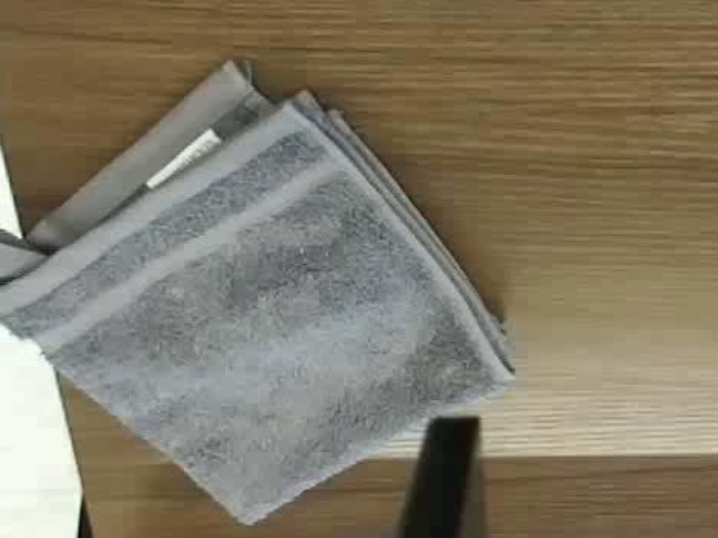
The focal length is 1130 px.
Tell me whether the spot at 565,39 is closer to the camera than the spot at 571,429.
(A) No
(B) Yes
B
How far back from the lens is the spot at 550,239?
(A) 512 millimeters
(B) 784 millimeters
A
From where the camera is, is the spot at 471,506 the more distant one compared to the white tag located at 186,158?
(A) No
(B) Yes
A
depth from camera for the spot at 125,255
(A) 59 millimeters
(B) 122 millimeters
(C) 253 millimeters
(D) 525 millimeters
D
